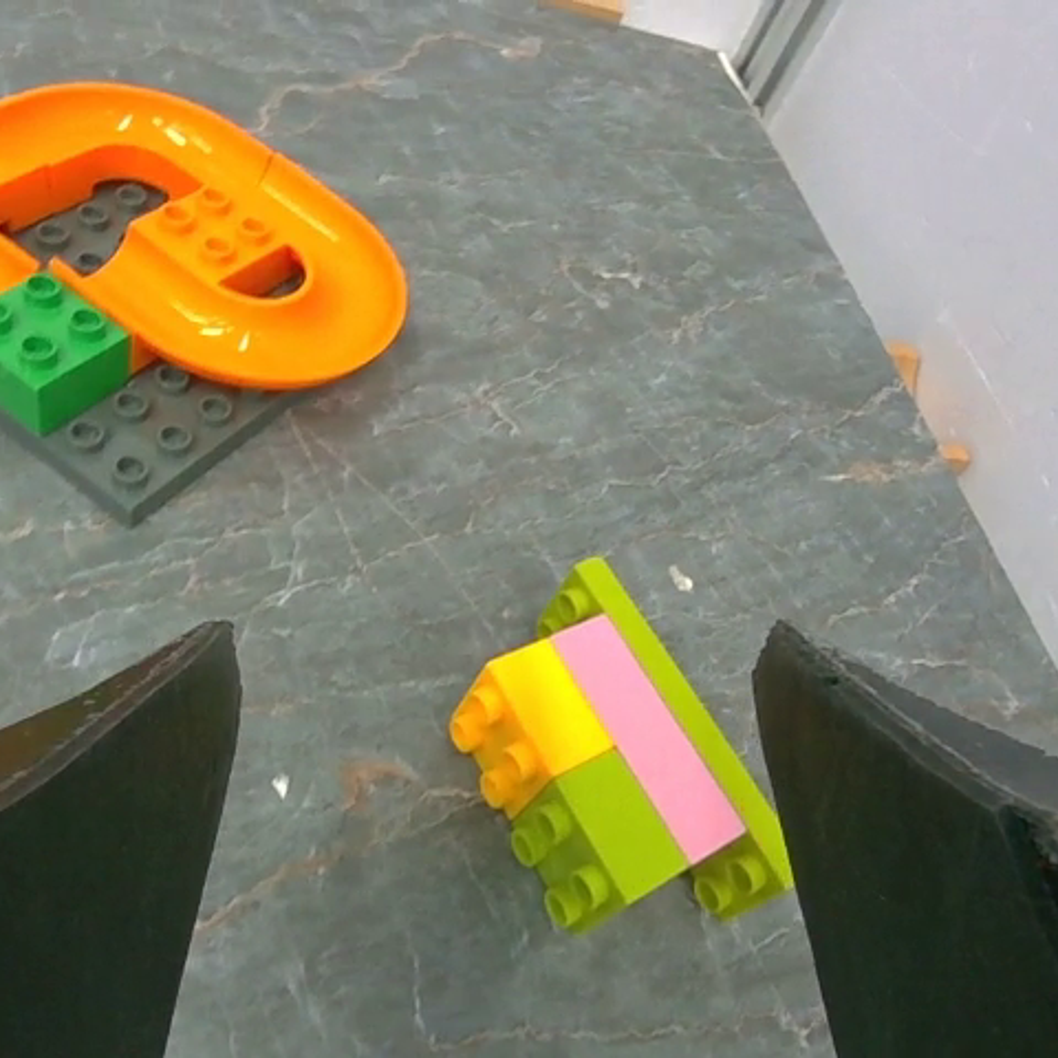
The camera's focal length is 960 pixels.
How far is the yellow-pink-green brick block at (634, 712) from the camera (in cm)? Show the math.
Physical span ~ 6.3 cm
Opposite edges: (580, 625), (720, 849)
Span in the image = sqrt((720 - 580)**2 + (849 - 625)**2) = 264 px
Distance = focal length * physical span / span in the image = 960 * 6.3 / 264 = 22.9 cm
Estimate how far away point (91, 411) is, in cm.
25.9
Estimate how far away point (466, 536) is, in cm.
28.9
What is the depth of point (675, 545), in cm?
31.6
